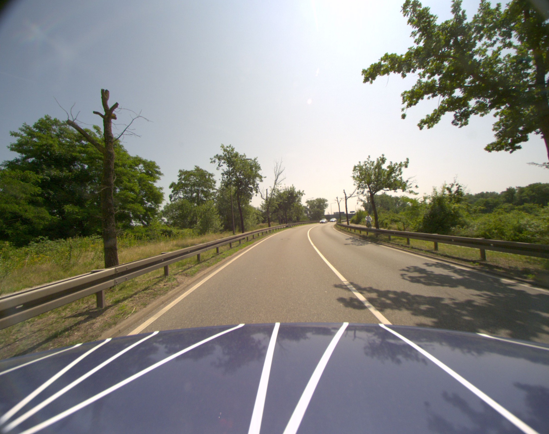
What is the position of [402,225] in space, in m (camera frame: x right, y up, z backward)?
(12.54, -0.84, -19.56)

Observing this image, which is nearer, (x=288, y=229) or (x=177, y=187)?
(x=288, y=229)

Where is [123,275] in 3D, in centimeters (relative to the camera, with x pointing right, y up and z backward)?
(-273, -106, -367)

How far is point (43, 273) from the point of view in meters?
6.46

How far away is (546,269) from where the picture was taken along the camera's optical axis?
5001 mm

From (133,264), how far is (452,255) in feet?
43.4

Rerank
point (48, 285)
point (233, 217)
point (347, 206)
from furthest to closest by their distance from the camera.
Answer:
point (233, 217)
point (347, 206)
point (48, 285)

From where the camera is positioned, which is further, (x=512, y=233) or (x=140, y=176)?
(x=140, y=176)

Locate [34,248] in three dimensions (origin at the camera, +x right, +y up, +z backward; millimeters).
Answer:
(-15354, -2009, -13125)

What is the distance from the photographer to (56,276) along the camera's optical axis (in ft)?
21.2

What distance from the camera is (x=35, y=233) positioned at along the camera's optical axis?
48.5 ft

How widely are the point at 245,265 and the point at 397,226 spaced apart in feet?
56.6

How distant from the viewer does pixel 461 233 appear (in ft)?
37.5

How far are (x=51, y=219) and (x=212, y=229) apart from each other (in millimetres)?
13519

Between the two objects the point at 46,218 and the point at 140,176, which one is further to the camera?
the point at 140,176

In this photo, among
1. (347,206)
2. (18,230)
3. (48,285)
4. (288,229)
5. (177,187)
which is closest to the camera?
(48,285)

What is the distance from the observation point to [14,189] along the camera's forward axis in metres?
13.5

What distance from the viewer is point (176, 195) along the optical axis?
133 feet

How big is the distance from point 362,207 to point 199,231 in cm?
2715

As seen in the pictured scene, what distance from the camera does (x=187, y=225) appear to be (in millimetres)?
29441

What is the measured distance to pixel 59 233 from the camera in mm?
16207

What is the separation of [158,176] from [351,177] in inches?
851

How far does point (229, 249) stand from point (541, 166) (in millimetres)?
18699
